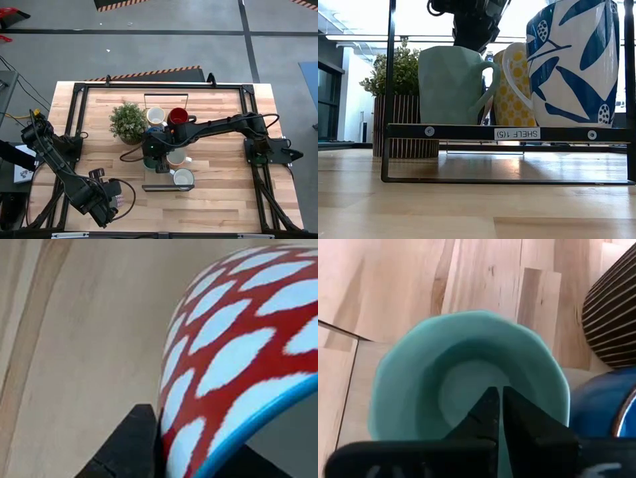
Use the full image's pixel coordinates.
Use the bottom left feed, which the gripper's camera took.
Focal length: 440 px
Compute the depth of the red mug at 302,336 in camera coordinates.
7.0 centimetres.
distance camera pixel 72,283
22.7 centimetres.
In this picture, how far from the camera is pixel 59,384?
23.7 centimetres.
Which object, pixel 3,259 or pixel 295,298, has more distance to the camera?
Pixel 3,259.
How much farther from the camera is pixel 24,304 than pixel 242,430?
16.6 centimetres.
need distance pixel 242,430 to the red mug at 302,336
1.9 centimetres.
